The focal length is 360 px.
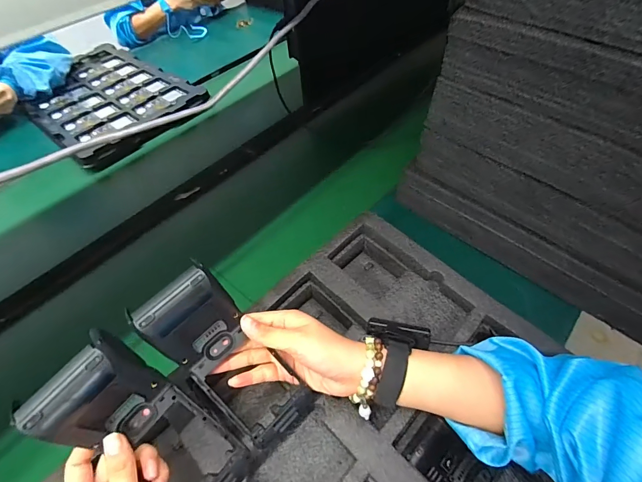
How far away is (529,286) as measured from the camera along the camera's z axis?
0.538m

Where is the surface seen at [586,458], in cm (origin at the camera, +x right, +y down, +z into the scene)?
(21.0, 17.2, 27.7)

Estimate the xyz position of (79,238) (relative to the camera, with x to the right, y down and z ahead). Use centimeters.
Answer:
(-58.4, -0.6, 87.7)

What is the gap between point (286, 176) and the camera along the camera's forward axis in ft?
2.739

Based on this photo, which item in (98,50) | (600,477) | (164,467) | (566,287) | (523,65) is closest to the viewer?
(600,477)

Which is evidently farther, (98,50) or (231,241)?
(98,50)

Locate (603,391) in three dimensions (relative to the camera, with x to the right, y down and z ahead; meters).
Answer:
(0.234, 0.124, 0.288)

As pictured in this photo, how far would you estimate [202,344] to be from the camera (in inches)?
13.28

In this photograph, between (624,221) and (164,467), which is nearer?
(164,467)

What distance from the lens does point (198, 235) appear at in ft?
2.527

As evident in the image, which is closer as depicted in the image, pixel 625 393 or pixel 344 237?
pixel 625 393

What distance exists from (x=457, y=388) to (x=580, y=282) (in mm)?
277

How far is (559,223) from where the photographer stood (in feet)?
1.540

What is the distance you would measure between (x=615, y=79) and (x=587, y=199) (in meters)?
0.140

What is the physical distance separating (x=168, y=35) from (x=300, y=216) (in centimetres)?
86.8

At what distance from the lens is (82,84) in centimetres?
98.1

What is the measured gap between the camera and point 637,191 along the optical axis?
390mm

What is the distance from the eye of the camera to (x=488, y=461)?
12.81 inches

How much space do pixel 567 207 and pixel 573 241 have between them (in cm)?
5.0

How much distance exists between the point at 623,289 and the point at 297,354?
437mm

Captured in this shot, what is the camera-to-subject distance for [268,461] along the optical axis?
0.382 m

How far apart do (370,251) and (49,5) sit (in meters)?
0.455

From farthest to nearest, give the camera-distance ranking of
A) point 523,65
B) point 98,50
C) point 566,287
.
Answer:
1. point 98,50
2. point 566,287
3. point 523,65
